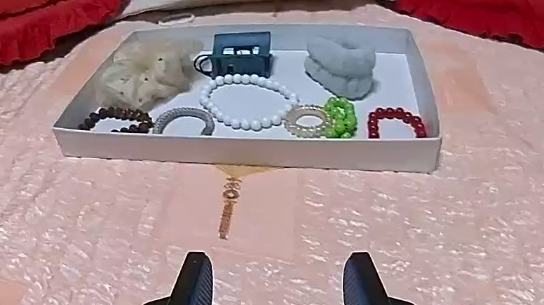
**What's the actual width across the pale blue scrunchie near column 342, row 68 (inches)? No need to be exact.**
2 inches

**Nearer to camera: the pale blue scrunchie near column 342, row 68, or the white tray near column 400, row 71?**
the pale blue scrunchie

